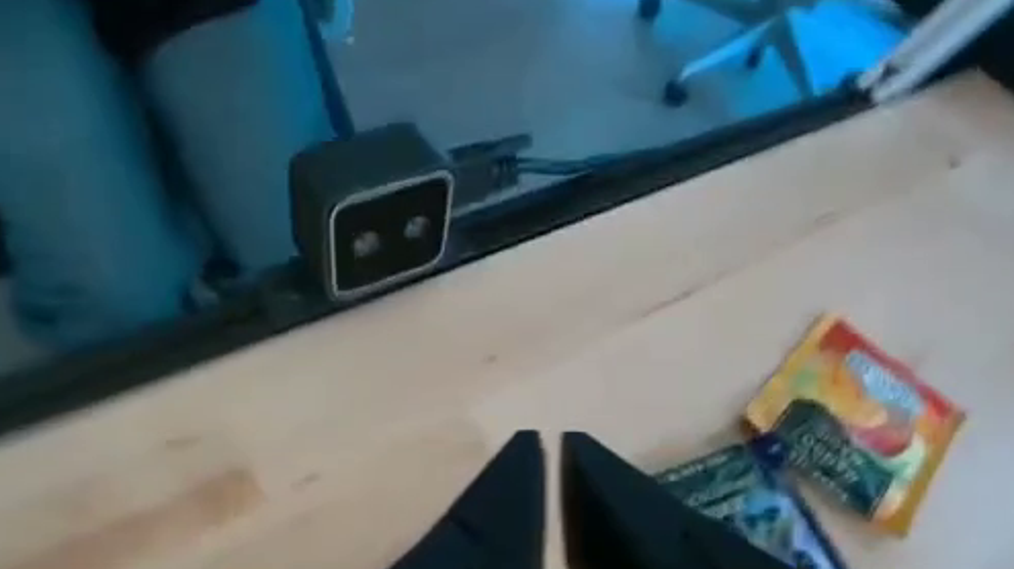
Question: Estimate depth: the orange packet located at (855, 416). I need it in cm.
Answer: ~25 cm

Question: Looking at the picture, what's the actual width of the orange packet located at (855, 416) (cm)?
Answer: ~7 cm

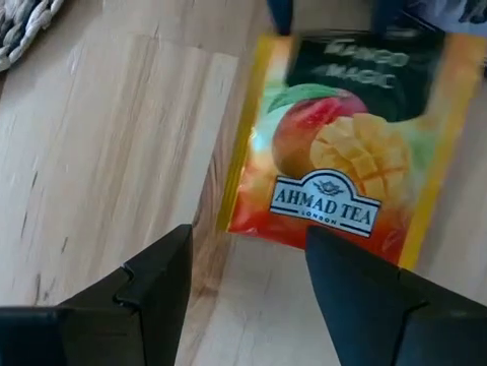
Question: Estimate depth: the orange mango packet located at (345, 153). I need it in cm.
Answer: ~9 cm

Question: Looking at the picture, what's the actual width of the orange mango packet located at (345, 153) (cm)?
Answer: ~6 cm

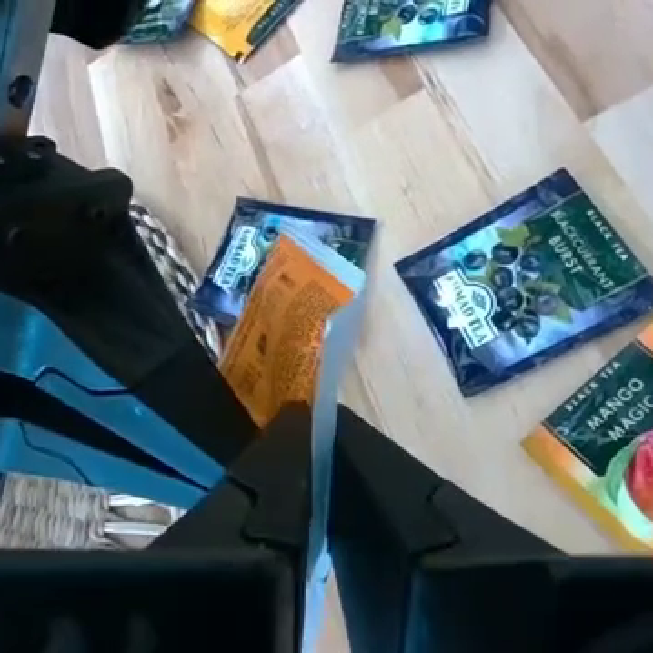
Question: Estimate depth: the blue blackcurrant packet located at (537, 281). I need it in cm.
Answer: ~22 cm

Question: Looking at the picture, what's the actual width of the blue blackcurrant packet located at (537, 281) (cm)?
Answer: ~7 cm

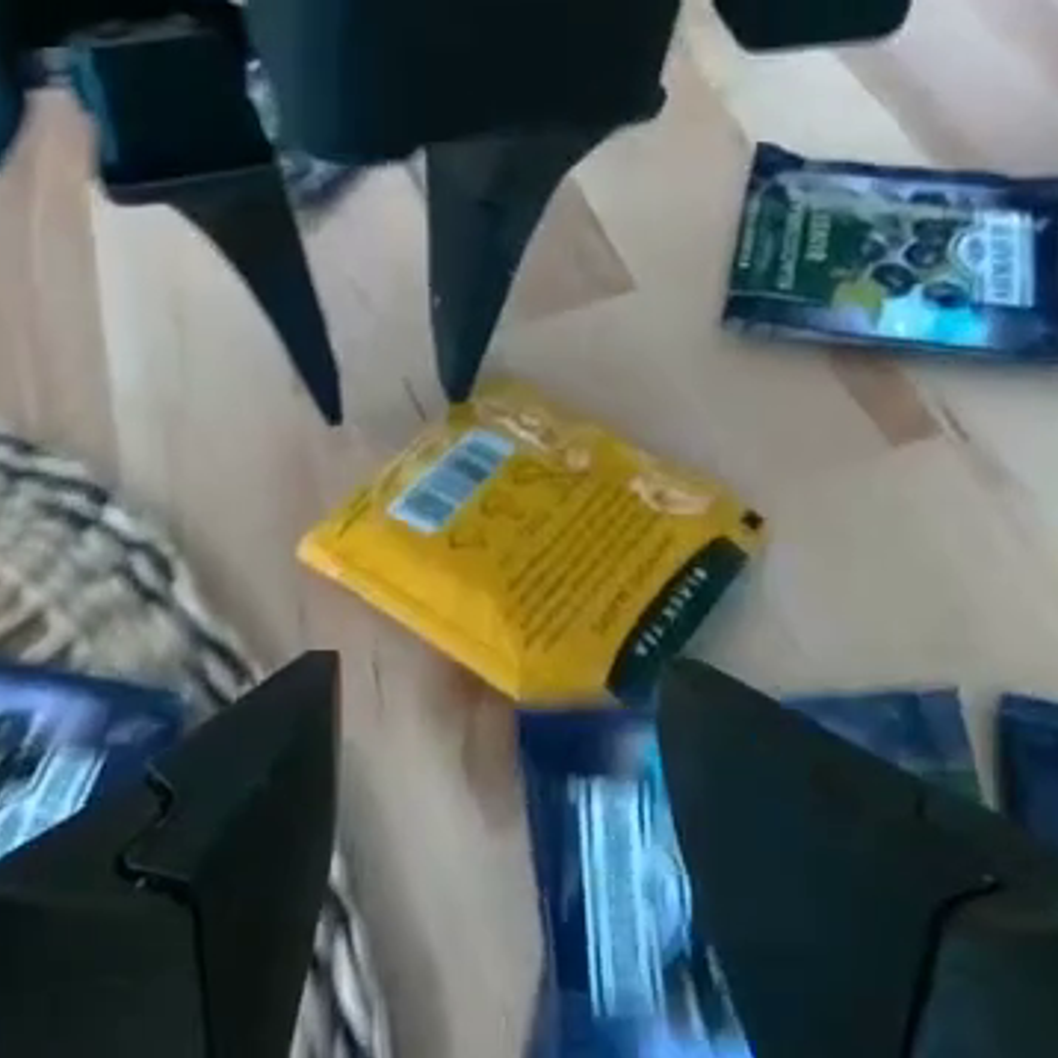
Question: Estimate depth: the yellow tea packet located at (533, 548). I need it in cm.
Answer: ~18 cm

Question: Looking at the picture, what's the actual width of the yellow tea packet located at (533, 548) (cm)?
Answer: ~7 cm

